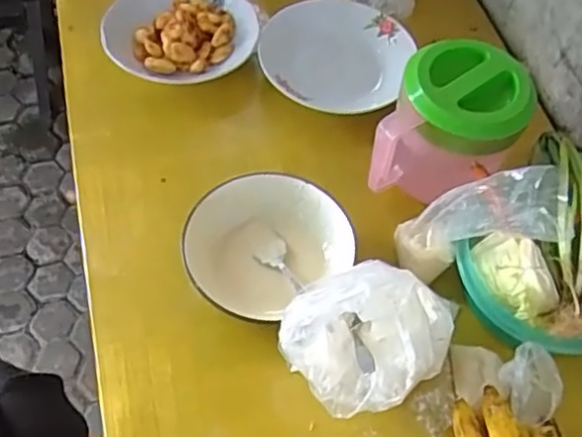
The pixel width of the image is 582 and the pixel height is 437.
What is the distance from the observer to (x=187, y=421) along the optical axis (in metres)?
0.630

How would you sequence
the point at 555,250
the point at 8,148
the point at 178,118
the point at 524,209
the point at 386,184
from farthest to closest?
the point at 8,148 → the point at 178,118 → the point at 386,184 → the point at 555,250 → the point at 524,209

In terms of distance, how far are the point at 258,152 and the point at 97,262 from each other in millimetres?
236

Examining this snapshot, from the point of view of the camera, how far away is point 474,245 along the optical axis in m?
0.691

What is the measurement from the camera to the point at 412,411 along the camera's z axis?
0.654m

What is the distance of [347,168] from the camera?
806 mm

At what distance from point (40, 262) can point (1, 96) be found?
553mm

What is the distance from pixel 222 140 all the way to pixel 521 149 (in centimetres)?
36.0

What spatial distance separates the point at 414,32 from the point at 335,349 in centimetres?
55.6

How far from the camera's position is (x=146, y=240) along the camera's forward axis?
2.436 feet

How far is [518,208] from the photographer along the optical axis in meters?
0.607

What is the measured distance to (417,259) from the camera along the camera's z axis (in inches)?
27.50

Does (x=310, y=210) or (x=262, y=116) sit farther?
(x=262, y=116)

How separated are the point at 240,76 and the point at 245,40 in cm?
5.0

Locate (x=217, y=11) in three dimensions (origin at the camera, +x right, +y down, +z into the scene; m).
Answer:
(-0.097, -0.274, 0.892)

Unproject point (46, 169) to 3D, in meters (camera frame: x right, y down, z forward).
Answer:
(-0.629, -0.125, 1.737)

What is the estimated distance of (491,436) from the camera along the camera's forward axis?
597 mm

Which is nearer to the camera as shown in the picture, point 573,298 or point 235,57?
point 573,298

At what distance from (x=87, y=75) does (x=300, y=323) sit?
0.448 m

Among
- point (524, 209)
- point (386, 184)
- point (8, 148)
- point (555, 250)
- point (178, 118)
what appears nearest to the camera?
point (524, 209)

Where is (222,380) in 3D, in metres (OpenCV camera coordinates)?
(-0.066, 0.157, 0.651)

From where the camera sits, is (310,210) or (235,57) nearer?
(310,210)

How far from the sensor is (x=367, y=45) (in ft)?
2.919
